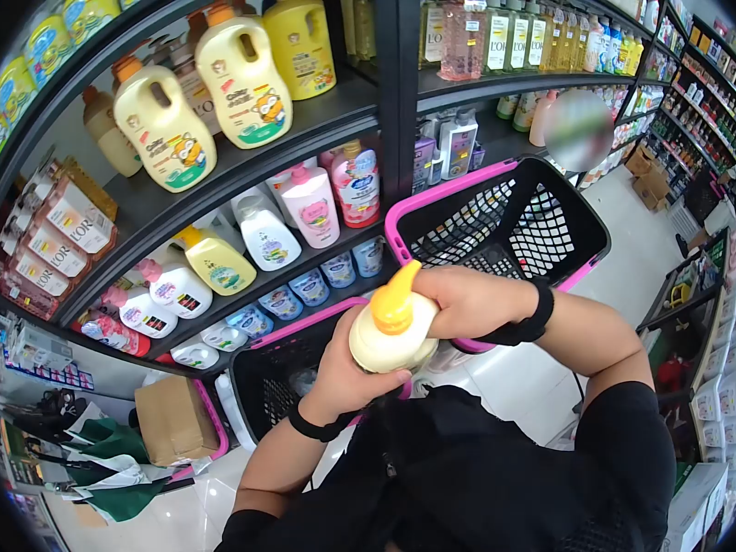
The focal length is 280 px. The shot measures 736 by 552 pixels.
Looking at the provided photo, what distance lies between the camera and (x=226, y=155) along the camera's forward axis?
0.39 metres

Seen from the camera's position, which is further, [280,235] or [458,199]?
[458,199]

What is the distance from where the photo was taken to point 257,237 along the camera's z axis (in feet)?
1.84

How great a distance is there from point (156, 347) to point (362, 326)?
727 mm

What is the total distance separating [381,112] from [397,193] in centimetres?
23.5

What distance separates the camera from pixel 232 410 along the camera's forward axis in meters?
0.89

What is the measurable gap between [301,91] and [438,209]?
459mm

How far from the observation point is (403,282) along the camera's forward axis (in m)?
0.23

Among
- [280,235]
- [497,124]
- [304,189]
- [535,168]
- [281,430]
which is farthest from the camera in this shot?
[497,124]

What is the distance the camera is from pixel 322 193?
55.0 cm

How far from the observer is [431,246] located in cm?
84.8

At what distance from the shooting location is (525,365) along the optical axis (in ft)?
4.22

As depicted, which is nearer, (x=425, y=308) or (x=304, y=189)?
(x=425, y=308)

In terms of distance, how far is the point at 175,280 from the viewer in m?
0.52

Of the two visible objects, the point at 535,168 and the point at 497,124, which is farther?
the point at 497,124

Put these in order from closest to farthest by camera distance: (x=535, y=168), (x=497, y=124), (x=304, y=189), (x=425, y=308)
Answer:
1. (x=425, y=308)
2. (x=304, y=189)
3. (x=535, y=168)
4. (x=497, y=124)

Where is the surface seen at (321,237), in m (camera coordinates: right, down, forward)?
(-0.108, -0.089, 0.652)

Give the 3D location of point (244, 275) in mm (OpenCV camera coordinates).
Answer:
(-297, -1, 635)

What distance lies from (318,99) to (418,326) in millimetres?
439

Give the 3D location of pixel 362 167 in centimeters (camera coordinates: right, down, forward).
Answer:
(-1.1, -21.5, 53.5)

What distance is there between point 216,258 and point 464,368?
3.850 ft

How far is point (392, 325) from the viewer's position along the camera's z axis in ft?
0.76

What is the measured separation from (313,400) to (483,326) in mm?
214
